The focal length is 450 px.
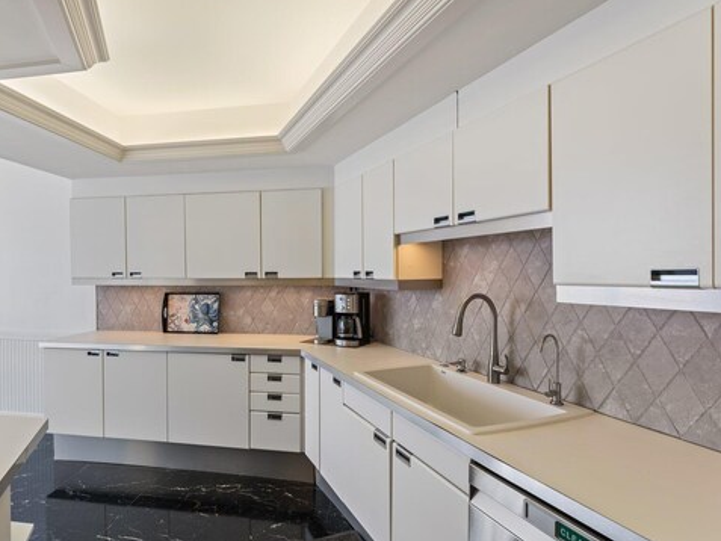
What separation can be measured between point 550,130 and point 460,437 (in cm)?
105

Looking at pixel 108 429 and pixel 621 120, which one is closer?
pixel 621 120

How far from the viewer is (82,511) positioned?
2615 mm

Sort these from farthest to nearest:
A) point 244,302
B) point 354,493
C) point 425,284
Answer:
point 244,302 → point 425,284 → point 354,493

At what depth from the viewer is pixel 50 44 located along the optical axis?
1552mm

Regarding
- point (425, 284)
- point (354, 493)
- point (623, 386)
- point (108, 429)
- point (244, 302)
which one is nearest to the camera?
point (623, 386)

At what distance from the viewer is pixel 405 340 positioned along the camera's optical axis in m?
3.03

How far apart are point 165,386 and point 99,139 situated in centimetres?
174

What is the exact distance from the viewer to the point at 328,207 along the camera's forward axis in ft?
11.5

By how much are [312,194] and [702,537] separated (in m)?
2.99

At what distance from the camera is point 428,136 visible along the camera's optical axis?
228 cm

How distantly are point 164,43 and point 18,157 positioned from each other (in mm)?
1617

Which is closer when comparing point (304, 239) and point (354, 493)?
point (354, 493)

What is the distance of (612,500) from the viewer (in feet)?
3.38

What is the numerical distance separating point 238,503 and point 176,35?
2682mm

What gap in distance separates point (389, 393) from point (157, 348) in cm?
202

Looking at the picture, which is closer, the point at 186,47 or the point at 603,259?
the point at 603,259

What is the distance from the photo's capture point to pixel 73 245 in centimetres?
367

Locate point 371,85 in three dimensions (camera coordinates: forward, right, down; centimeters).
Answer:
(203, 4, -81)

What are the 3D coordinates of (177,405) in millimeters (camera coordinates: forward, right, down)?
(3161, -1317, 973)

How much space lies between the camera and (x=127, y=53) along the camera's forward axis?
243 centimetres

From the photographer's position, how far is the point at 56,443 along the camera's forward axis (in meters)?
3.35

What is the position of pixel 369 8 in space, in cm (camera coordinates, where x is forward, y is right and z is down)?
(208, 4, -118)
